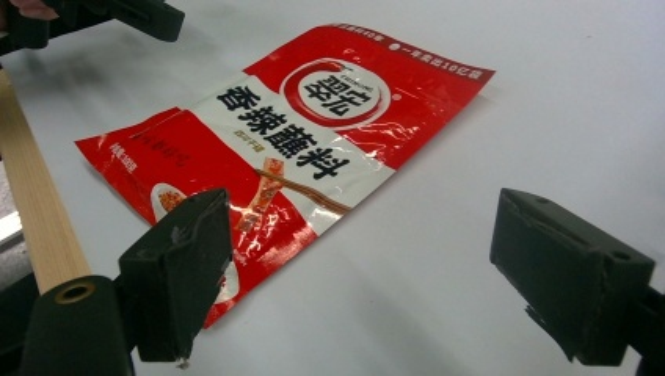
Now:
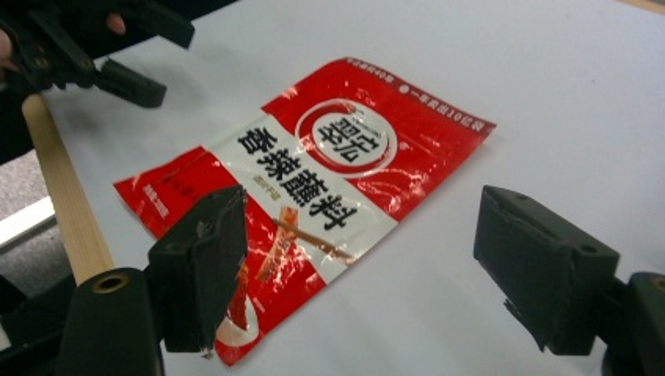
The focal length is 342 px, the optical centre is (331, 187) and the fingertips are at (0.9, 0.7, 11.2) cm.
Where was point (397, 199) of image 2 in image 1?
[392, 148]
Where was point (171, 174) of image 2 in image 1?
[142, 132]
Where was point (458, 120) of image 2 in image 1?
[454, 71]
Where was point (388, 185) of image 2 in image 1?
[382, 135]
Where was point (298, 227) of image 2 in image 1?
[284, 177]
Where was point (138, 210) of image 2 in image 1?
[103, 169]
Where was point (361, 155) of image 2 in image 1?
[352, 109]
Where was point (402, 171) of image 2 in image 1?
[396, 121]
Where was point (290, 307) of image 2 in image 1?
[277, 261]
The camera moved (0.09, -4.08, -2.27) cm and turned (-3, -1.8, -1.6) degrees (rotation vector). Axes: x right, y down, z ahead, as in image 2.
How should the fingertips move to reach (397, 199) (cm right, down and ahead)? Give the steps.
In image 1: (392, 148)
Lens distortion: small
With the camera's turn undone = (392, 148) rotated by (3, 1.8, 1.6) degrees = (405, 131)
Shift in y = 131 - 199 = -68 px
Pixels from centre = 131 - 187 = -56 px
Depth = (focal length · move down - pixels from centre · move ahead) / shift = (342 · (-4.08) - (-56) · (-2.27)) / (-68) = (-1395.36 - 127.12) / (-68) = -1522.48 / (-68) = 22.4 cm
Right of the camera = (x - centre x) · depth / focal length = (397 - 331) · 22.4 / 342 = 4.3 cm
Down from the camera = (y - centre y) · depth / focal length = (199 - 187) · 22.4 / 342 = 0.8 cm
From the fingertips = (right, down, depth) - fingertips = (4.3, 0.8, 22.4) - (0.9, 0.7, 11.2) = (3.4, 0.1, 11.2) cm
Between the fingers? no
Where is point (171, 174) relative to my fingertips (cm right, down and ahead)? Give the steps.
In image 1: (142, 132)
Lens distortion: small
With the camera's turn undone = (142, 132) rotated by (3, 1.8, 1.6) degrees = (156, 109)
Shift in y = 109 - 174 = -65 px
Pixels from centre = 109 - 187 = -78 px
Depth = (focal length · move down - pixels from centre · move ahead) / shift = (342 · (-4.08) - (-78) · (-2.27)) / (-65) = (-1395.36 - 177.06) / (-65) = -1572.42 / (-65) = 24.2 cm
Right of the camera = (x - centre x) · depth / focal length = (171 - 331) · 24.2 / 342 = -11.3 cm
Down from the camera = (y - centre y) · depth / focal length = (174 - 187) · 24.2 / 342 = -0.9 cm
From the fingertips = (right, down, depth) - fingertips = (-11.3, -0.9, 24.2) - (0.9, 0.7, 11.2) = (-12.2, -1.6, 13.0) cm
Between the fingers? no
